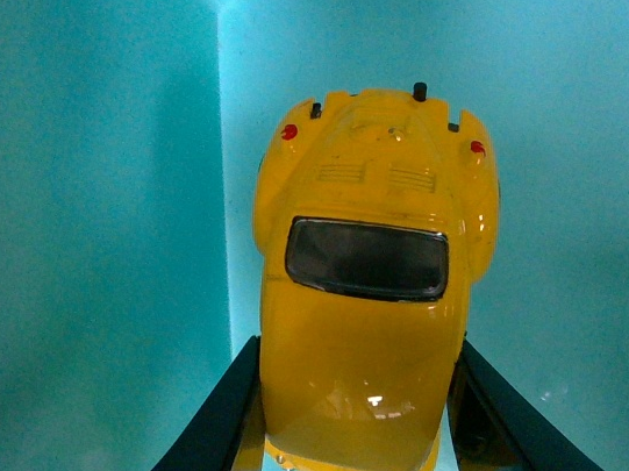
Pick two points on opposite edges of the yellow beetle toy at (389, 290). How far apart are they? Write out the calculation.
Real size: about 3.5 cm
Endpoints: (262, 290), (470, 290)
Size in the image = 470 - 262 = 208 px
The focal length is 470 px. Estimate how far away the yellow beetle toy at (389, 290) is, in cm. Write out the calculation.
Depth = focal length * real size / size in the image = 470 * 3.5 / 208 = 7.9 cm
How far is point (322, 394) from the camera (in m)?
0.080
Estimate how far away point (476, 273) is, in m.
0.088
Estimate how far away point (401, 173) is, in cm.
7.7
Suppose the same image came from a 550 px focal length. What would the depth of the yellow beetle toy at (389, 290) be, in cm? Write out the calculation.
Depth = focal length * real size / size in the image = 550 * 3.5 / 208 = 9.3 cm
